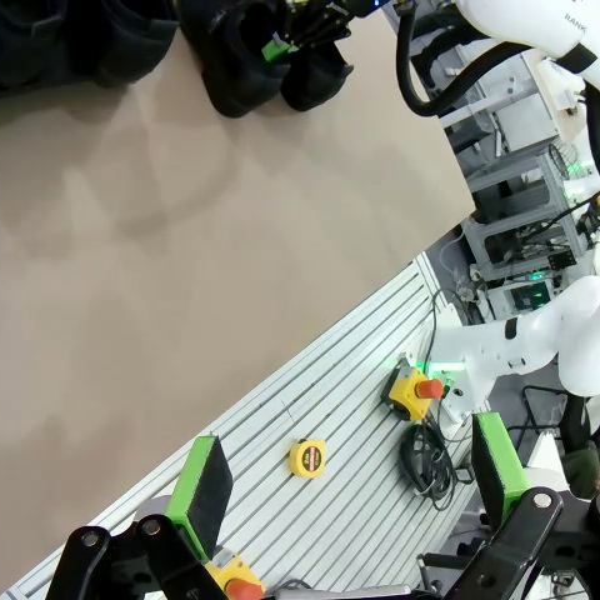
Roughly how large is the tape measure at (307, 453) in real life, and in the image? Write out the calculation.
Real span ≈ 5.9 cm
Endpoints: (307, 440), (307, 478)
Span in pixels = 478 − 440 = 38 px
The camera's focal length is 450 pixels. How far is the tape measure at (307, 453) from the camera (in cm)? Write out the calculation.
Depth = focal length × real span / span in pixels = 450 × 5.9 / 38 = 69.9 cm
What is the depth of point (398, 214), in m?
0.749
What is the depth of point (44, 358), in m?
0.335
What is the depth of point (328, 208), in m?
0.628
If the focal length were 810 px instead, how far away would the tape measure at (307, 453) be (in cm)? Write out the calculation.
Depth = focal length × real span / span in pixels = 810 × 5.9 / 38 = 125.8 cm
